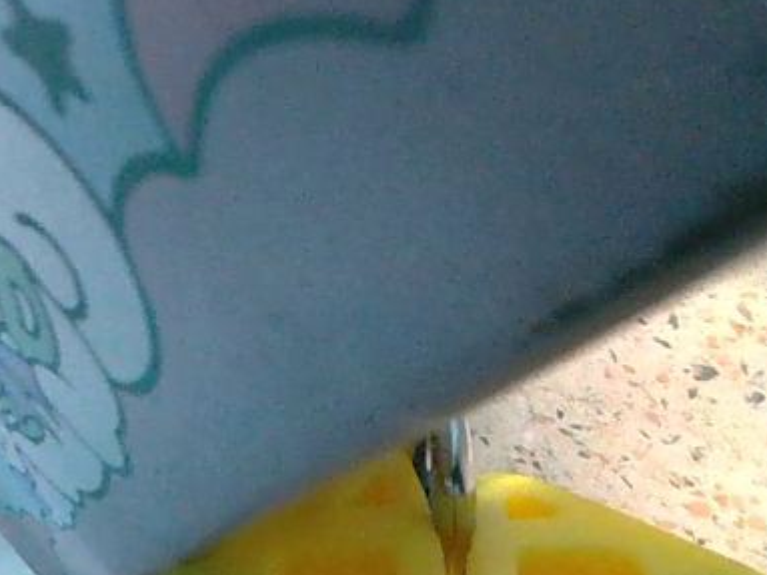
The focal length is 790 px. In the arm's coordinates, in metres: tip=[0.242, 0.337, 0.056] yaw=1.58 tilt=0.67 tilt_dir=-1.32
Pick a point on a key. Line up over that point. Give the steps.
Key: at (445, 463)
Going straight down, the gripper lands at: (636, 298)
Error right in the image ≈ 0.002 m
Error up in the image ≈ 0.014 m, ignoring height (the point only appears below the landing spot because of the viewpoint)
Image right, in the arm's axes = (cos(yaw), sin(yaw)) = (cos(1.58), sin(1.58)) = (-0.009, 1.000)
Image up, in the arm's axes = (-sin(yaw), cos(yaw)) = (-1.000, -0.009)
Move = error right * image right + error up * image up = 0.002 * (-0.009, 1.000) + 0.014 * (-1.000, -0.009) = (-0.014, 0.002) m
Goal = tip + move = (0.242, 0.337) + (-0.014, 0.002) = (0.228, 0.339) m
Length of the move = sqrt((-0.014)^2 + 0.002^2) = 0.014 m
Lined up to begin with (within 0.02 m)? 0.014 < 0.02, so yes
